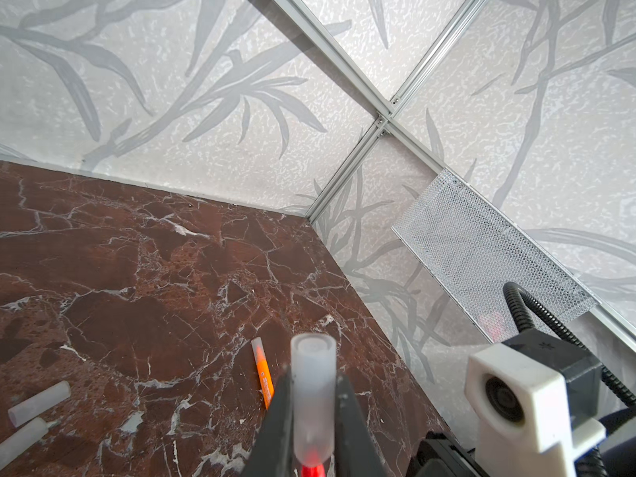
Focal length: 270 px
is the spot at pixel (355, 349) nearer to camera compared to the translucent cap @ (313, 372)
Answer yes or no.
No.
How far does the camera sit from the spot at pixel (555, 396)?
Around 11.0 centimeters.
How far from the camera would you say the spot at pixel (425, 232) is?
I'd estimate 65.8 centimeters.
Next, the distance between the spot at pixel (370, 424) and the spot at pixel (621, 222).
I get 58.4 centimeters.
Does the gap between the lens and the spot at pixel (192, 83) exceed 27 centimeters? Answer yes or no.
Yes.
